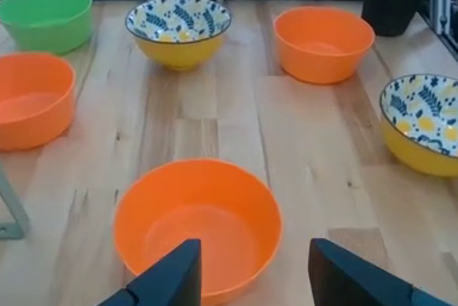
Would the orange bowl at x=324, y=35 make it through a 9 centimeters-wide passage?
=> No.
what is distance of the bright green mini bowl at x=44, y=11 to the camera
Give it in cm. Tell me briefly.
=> 52.8 centimeters.
